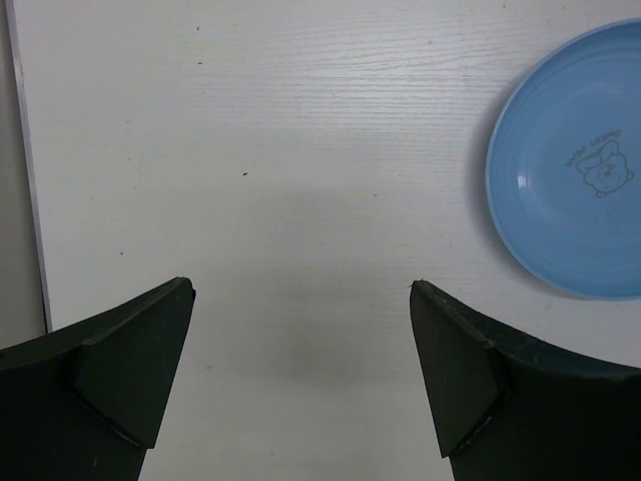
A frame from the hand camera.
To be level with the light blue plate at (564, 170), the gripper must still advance 156mm.
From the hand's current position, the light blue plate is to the right.
